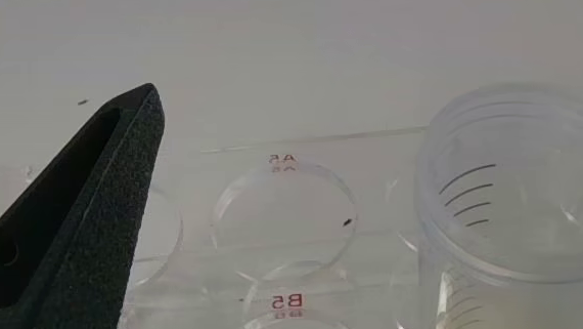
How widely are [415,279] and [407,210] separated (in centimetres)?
2.8

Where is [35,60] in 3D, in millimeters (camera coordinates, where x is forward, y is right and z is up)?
(304, -111, 46)

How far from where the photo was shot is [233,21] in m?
0.308

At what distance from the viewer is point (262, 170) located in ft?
0.821

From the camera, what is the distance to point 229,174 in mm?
251

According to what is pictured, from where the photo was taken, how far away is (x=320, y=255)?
22.3cm

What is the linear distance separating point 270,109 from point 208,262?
7.3 centimetres

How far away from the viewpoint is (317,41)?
295 millimetres

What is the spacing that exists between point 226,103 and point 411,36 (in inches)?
3.45

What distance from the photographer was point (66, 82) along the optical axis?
0.292m

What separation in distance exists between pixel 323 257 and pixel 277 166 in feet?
0.146

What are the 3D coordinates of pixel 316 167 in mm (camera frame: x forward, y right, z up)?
(249, 10, -1)

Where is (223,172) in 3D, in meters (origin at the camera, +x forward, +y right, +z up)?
(0.253, -0.024, -0.003)

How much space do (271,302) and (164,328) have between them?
33 millimetres

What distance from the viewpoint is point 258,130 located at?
10.39 inches

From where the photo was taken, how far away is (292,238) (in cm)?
22.9

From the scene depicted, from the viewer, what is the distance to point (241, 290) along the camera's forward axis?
0.715 feet
